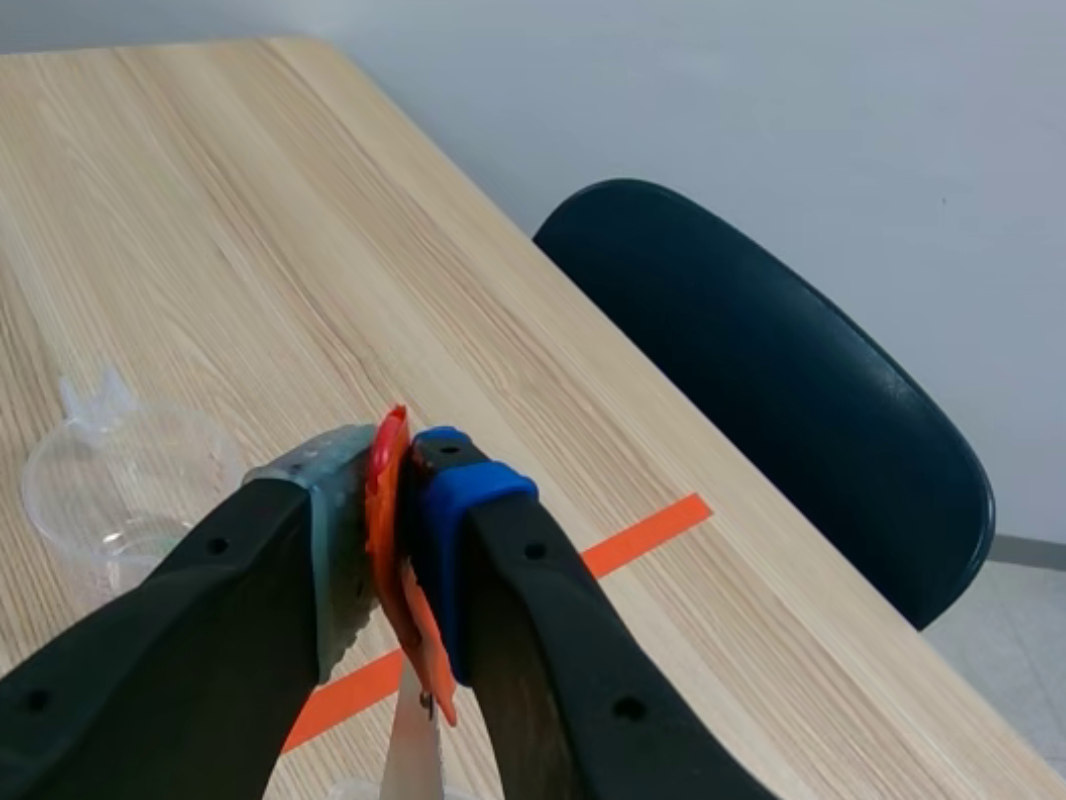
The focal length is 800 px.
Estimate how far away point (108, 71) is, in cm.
71.1
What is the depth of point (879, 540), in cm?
55.1
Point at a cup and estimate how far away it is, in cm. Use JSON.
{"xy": [124, 477], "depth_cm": 45.1}
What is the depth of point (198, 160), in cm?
65.7
